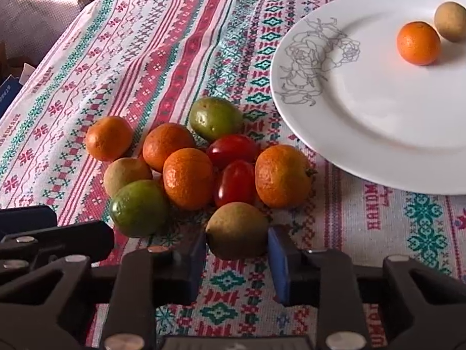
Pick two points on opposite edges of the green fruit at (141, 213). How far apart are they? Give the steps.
True size ≈ 2.9 cm
Edges: (127, 185), (151, 233)
Size in the image = √((151 - 127)² + (233 - 185)²) = 54 px
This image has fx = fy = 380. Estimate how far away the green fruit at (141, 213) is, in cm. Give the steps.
Depth = focal length × true size / size in the image = 380 × 2.9 / 54 = 20.4 cm
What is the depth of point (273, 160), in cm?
17.5
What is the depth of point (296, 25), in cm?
27.2
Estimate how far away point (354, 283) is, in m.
0.078
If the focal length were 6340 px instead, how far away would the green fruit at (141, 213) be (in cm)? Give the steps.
Depth = focal length × true size / size in the image = 6340 × 2.9 / 54 = 340.5 cm
